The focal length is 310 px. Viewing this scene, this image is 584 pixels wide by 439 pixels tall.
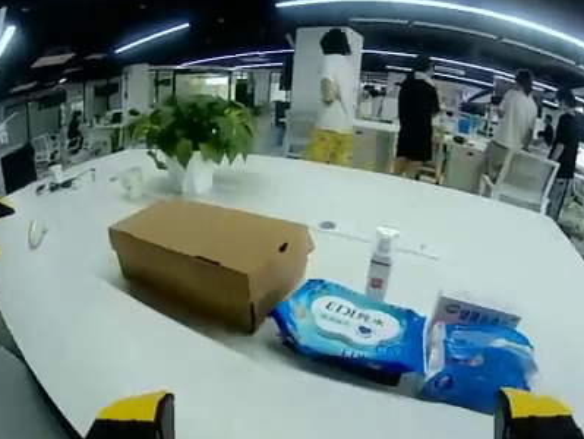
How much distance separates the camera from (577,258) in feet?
1.87

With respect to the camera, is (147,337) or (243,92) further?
(243,92)

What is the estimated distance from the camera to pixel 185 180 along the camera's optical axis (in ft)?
2.86

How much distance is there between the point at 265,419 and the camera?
0.25 metres

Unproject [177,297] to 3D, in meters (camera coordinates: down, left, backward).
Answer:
(0.110, 0.170, -0.422)

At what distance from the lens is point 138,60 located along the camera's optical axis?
18.487 feet

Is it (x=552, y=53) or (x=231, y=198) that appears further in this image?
(x=552, y=53)

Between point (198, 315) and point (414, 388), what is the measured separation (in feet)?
0.97

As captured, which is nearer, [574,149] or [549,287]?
[549,287]

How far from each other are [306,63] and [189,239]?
19.253 feet

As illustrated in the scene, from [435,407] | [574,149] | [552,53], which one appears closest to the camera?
[435,407]

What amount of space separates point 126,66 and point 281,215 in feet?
23.24

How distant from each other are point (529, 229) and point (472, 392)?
29.25 inches

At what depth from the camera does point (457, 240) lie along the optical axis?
630mm

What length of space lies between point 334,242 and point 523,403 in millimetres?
540

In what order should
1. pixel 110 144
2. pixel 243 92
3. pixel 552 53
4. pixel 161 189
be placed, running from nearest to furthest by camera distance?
pixel 161 189
pixel 552 53
pixel 110 144
pixel 243 92

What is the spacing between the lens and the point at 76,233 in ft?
2.15

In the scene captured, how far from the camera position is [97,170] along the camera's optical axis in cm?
132.8

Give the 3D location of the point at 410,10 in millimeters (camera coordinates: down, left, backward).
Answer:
(-3419, -1711, -3832)

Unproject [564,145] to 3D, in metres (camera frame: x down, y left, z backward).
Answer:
(-0.803, -2.429, -1.951)

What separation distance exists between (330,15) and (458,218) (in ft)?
17.29

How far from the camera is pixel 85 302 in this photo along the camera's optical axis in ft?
1.35

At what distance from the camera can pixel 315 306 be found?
36.7cm
